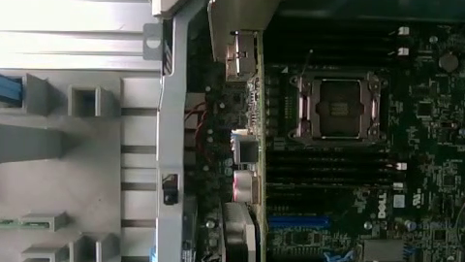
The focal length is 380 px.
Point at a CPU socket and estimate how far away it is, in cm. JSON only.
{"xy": [339, 101], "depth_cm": 39.0}
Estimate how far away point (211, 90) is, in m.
0.39
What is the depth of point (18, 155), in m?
0.31
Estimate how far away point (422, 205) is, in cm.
40.0
